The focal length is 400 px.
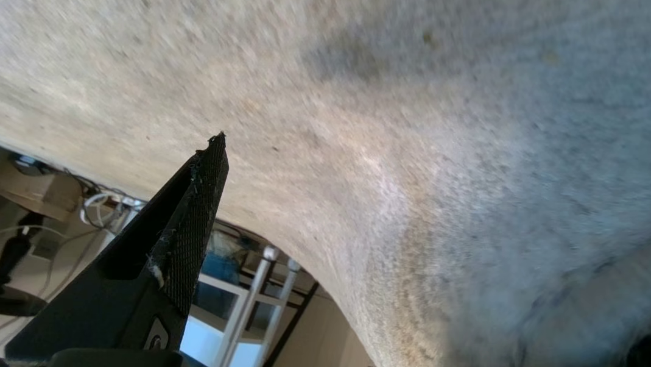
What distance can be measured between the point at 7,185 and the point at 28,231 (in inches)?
20.99

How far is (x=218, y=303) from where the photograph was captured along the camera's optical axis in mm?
1557

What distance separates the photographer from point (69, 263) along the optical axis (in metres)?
2.011

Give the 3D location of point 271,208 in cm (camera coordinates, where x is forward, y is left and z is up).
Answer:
(45.5, 6.0, -2.8)

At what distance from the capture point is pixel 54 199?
1.414 m

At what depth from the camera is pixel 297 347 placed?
6.701 feet

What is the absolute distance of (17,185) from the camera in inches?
52.58

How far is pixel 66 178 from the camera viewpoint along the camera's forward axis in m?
1.418

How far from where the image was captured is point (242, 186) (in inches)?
15.54

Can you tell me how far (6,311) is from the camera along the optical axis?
1.676m

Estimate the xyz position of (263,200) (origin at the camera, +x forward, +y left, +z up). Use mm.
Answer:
(423, 64, -18)

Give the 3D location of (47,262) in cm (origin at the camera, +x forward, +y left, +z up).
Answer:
(192.9, 131.3, -37.3)

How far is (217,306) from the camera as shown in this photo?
1552mm
